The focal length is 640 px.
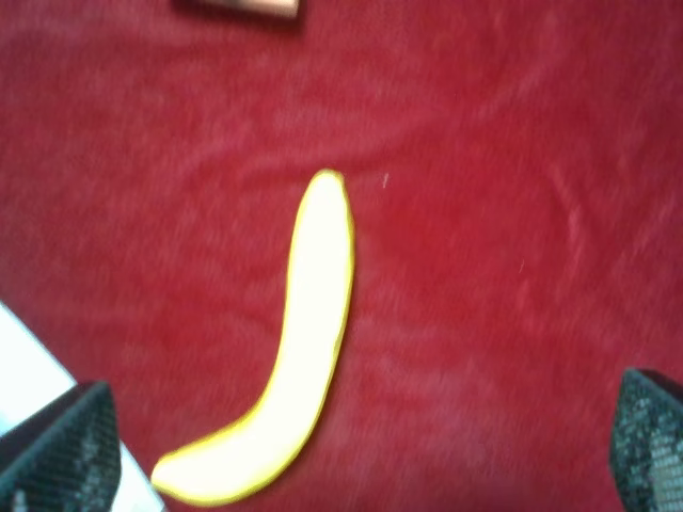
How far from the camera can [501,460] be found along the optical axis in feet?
1.228

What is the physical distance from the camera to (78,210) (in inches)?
13.44

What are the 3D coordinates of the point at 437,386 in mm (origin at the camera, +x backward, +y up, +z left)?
(-365, -72, -55)

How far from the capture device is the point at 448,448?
0.372 meters

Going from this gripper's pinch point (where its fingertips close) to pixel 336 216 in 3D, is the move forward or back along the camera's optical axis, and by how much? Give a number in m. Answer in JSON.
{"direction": "forward", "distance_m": 0.202}

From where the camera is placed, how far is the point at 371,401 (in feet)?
1.197

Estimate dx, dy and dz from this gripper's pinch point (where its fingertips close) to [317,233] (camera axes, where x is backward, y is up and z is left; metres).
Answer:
(-0.201, 0.044, 0.016)

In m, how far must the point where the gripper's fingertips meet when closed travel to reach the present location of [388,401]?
0.252

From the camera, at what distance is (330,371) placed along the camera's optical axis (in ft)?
1.111

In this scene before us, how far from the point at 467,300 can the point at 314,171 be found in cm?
11.1

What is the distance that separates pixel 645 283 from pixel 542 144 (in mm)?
98

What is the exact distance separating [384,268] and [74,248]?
0.167 meters

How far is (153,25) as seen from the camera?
1.069 ft

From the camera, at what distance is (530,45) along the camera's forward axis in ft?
1.101

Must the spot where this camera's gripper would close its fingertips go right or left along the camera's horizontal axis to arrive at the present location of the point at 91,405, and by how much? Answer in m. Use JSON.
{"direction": "left", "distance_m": 0.046}

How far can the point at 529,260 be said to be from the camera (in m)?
0.355

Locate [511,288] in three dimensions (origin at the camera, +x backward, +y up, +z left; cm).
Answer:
(-35.7, -1.6, -9.6)

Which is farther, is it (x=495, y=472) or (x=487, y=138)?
(x=495, y=472)

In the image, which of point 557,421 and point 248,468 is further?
point 557,421

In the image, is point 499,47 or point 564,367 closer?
point 499,47

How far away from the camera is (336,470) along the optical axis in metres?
0.371

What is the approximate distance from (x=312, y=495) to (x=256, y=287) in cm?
12.6

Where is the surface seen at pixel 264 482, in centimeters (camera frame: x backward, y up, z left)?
(-34.6, -11.9, 4.0)

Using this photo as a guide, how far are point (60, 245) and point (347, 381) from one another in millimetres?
171

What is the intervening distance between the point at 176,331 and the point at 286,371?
0.068 metres
